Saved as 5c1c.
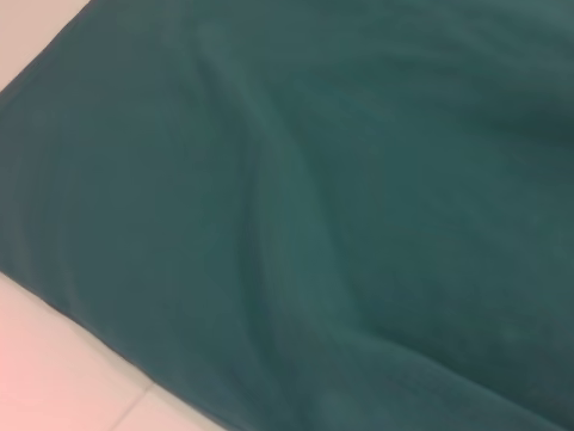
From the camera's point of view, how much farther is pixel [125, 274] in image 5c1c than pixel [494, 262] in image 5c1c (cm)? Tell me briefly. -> Close to 7.6 cm.
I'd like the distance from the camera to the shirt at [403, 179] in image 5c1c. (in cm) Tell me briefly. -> Approximately 37.1 cm.
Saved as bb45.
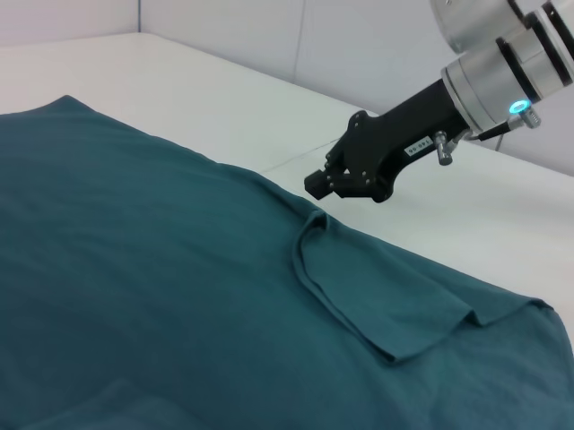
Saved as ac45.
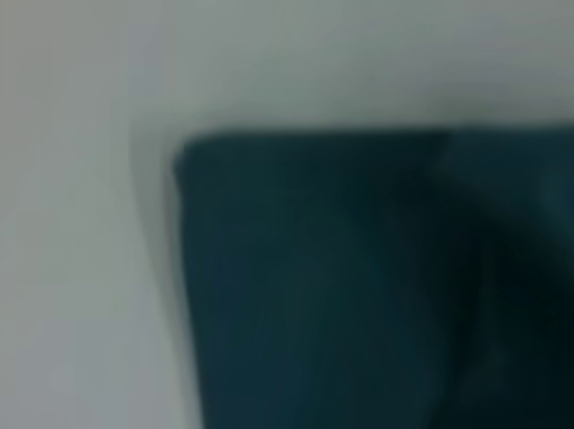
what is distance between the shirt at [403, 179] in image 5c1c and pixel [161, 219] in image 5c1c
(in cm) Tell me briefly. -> About 14.1 cm apart.
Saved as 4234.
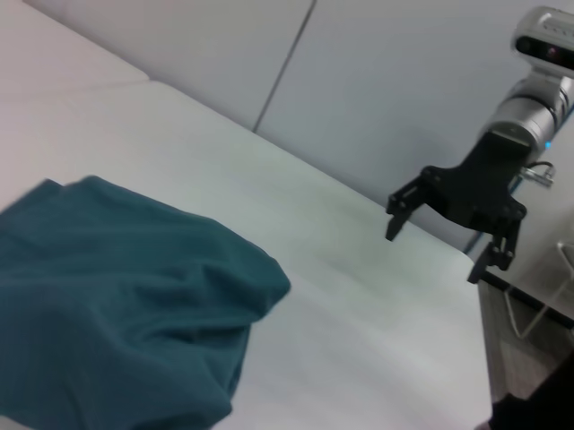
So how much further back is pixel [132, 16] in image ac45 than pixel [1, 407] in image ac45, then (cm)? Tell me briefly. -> Close to 5.4 cm.
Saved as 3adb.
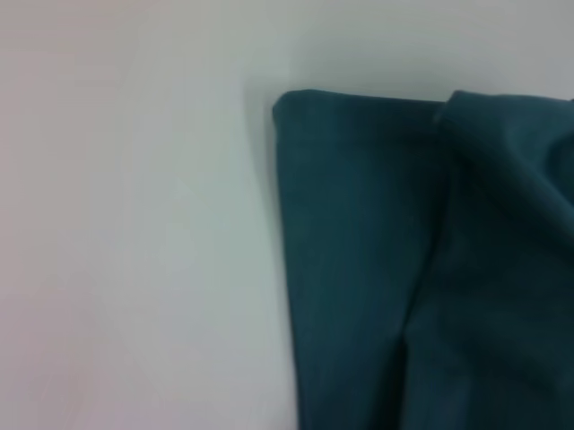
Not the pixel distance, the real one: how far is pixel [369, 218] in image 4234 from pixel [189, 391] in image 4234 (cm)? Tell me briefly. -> Around 52.3 cm.
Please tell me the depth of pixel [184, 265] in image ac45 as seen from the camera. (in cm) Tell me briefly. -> Around 26.1 cm.
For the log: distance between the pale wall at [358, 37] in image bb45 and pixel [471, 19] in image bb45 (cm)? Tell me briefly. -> I'd say 51.1 cm.
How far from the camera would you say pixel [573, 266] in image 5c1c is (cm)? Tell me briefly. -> Close to 31.4 cm.
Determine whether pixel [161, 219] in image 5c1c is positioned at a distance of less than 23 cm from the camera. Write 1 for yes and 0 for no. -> 0
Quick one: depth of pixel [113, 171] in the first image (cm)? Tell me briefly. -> 45.3 cm from the camera.
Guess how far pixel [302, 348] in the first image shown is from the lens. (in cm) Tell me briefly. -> Its depth is about 33.9 cm.
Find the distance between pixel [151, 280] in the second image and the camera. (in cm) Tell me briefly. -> That's 44.3 cm.
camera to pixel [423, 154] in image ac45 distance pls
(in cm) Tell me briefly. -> About 29.9 cm.
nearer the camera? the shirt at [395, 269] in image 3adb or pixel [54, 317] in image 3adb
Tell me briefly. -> Pixel [54, 317] in image 3adb.
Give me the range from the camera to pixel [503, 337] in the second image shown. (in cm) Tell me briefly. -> Looks like 43.9 cm.
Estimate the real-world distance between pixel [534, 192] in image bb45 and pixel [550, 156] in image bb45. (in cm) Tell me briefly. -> roughly 12.7 cm
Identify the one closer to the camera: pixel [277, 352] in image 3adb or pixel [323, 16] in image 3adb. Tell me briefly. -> Pixel [277, 352] in image 3adb sits closer.
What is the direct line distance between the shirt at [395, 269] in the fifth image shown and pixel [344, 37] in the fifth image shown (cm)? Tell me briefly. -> Roughly 11.1 cm in a straight line.
